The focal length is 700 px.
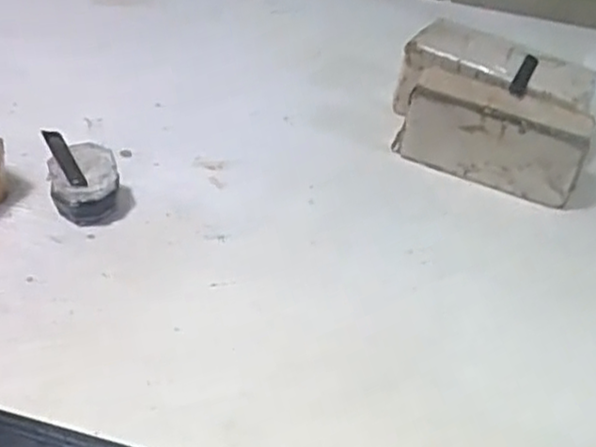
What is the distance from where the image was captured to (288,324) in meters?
0.657

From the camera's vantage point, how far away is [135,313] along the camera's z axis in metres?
0.661

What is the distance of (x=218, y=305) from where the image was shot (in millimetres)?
668

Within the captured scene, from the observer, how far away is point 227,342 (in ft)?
2.095

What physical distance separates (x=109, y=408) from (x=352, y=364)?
0.690ft

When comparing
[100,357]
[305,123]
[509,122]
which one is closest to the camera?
[100,357]

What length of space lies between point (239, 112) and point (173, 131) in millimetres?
88

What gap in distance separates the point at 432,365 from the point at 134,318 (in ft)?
0.908

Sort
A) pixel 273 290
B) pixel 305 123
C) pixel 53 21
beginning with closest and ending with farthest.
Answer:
pixel 273 290 < pixel 305 123 < pixel 53 21

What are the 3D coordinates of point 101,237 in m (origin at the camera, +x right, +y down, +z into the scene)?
(-0.205, 0.014, 0.738)

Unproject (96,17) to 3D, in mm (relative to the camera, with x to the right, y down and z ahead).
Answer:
(-322, -329, 1127)

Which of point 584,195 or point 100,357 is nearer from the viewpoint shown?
point 100,357

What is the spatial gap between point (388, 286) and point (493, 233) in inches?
6.05

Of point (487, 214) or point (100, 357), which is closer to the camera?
point (100, 357)

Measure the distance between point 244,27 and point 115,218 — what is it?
1.436ft

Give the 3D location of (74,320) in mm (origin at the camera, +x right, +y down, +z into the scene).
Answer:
(-205, 90, 652)

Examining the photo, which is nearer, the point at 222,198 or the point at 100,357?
the point at 100,357

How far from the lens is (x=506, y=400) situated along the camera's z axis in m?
0.609

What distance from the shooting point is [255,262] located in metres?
0.720

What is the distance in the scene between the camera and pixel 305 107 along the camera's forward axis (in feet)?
3.040

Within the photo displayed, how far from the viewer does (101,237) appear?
0.738 metres

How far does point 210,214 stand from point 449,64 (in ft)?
1.155

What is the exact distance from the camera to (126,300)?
67.2 centimetres
